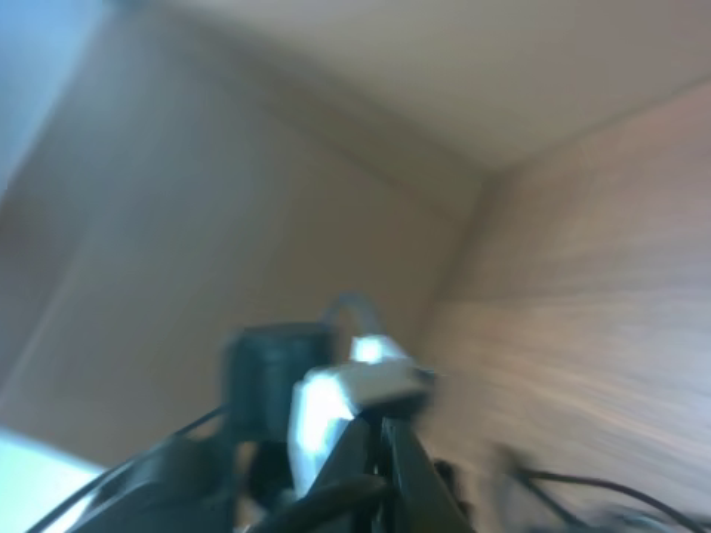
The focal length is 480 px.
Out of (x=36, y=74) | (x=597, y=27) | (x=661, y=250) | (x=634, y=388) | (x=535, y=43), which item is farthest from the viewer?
(x=36, y=74)

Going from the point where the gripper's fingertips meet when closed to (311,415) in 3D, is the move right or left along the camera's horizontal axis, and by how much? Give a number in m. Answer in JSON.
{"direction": "left", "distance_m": 0.023}

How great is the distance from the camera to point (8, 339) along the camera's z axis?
79.1cm

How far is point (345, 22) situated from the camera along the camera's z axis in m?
0.698

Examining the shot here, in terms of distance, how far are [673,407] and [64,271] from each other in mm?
852

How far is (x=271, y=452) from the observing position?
281 mm

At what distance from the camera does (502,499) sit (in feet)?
1.627

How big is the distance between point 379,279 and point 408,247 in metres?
0.080

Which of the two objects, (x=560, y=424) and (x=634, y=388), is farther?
(x=560, y=424)

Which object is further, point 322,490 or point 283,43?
point 283,43

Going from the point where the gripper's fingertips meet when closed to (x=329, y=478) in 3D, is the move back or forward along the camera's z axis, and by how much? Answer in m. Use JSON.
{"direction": "back", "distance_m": 0.027}

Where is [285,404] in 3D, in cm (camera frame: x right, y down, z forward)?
(-3.8, 7.6, 26.8)

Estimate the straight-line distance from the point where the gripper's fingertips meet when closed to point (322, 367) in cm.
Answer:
17.7

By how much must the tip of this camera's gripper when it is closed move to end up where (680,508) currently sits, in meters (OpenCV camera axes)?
(0.226, 0.138, 0.231)

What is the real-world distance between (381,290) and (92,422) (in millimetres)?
528

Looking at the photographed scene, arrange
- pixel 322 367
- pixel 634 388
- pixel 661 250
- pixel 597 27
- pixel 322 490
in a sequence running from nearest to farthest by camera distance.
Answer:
pixel 322 490 < pixel 322 367 < pixel 634 388 < pixel 661 250 < pixel 597 27

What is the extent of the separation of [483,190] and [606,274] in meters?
0.448

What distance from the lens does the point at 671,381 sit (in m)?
0.376

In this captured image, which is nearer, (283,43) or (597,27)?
(597,27)

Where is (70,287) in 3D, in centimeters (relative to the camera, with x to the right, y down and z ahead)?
(-46.2, 3.5, 80.3)

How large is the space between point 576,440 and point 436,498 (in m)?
0.447

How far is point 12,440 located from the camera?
79.3cm

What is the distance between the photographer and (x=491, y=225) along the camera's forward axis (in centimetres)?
82.8

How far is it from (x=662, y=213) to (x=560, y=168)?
0.246 metres

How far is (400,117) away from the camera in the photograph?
874mm

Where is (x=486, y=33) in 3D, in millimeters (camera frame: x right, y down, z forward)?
(165, -292, 590)

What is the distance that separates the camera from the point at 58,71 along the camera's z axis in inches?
32.12
